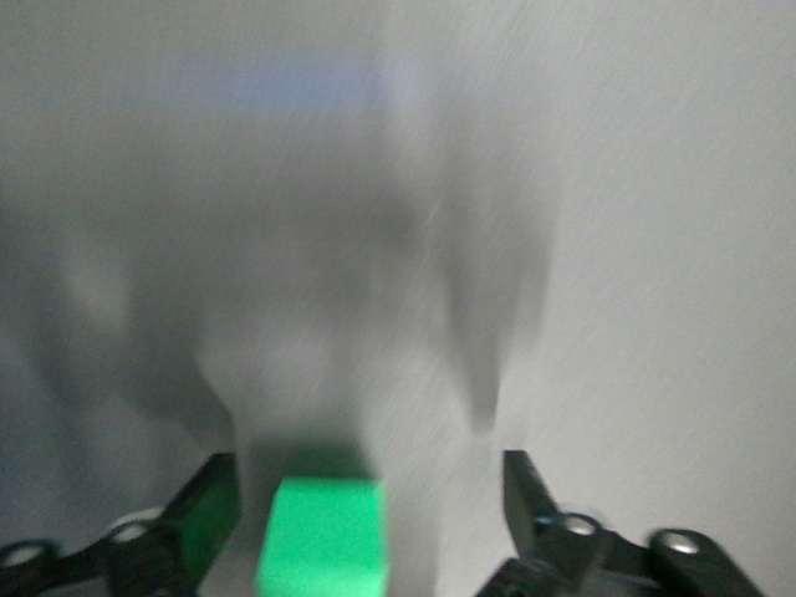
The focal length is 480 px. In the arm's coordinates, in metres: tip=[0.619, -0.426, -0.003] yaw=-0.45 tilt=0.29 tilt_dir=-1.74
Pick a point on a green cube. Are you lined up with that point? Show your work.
Green cube: pixel (323, 535)
Spot straight below the gripper: (371, 486)
Gap right in the image ~ -0.014 m
Gap up in the image ~ 0.006 m (measured in the arm's xy plane; from this camera angle, the point appears below the landing spot)
Image right, in the arm's axes = (cos(yaw), sin(yaw)) = (cos(-0.45), sin(-0.45)) = (0.900, -0.435)
Image up, in the arm's axes = (-sin(yaw), cos(yaw)) = (0.435, 0.900)
Move = gap right * image right + gap up * image up = -0.014 * (0.900, -0.435) + 0.006 * (0.435, 0.900) = (-0.010, 0.011) m
New position = tip + move = (0.619, -0.426) + (-0.010, 0.011) = (0.609, -0.415) m
Length of the move = sqrt((-0.010)**2 + 0.011**2) = 0.015 m
Lined up (within 0.02 m)? 0.015 < 0.02, so yes
